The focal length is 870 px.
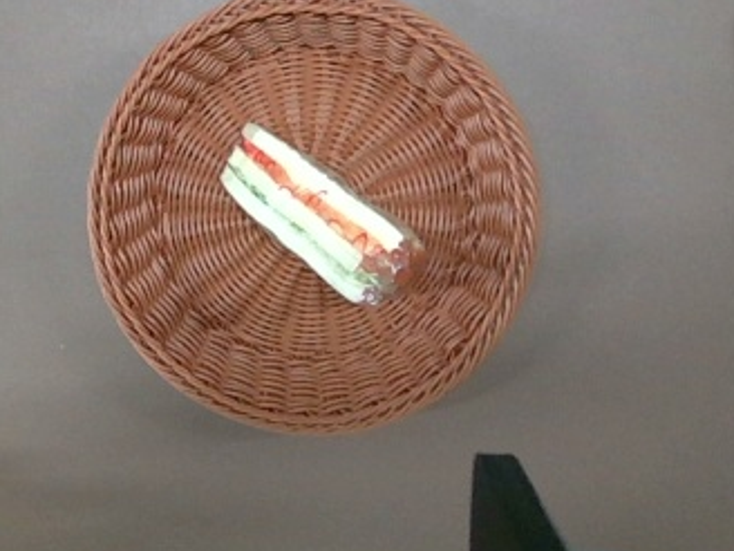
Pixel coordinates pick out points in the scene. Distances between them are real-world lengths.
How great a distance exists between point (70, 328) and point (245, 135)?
194mm

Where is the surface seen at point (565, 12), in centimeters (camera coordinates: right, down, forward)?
(13.4, -18.0, 59.2)

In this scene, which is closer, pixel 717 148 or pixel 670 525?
pixel 717 148

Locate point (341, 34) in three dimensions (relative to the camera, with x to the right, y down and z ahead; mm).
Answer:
(-17, -159, 562)

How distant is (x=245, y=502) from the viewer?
65.3cm

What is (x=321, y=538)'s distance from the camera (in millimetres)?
661

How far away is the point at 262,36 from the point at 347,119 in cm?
8.1

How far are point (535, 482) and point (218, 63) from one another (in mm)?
375

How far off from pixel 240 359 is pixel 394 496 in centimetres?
15.5

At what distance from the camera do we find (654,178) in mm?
617

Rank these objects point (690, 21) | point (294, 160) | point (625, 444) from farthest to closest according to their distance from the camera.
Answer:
point (625, 444) → point (690, 21) → point (294, 160)

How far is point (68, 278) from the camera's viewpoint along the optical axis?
24.18 inches

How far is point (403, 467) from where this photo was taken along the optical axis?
25.69 inches

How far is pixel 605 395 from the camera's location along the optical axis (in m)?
0.647

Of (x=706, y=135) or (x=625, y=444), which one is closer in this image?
(x=706, y=135)

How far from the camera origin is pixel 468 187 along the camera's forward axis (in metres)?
0.596

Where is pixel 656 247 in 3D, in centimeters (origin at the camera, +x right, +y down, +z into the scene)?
(20.1, -2.1, 62.7)

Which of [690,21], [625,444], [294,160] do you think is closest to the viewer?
[294,160]

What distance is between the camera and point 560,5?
591 millimetres

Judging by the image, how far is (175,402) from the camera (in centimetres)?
63.6

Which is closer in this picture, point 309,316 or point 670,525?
point 309,316

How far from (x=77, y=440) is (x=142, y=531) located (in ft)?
0.277

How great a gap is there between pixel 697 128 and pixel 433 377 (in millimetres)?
250
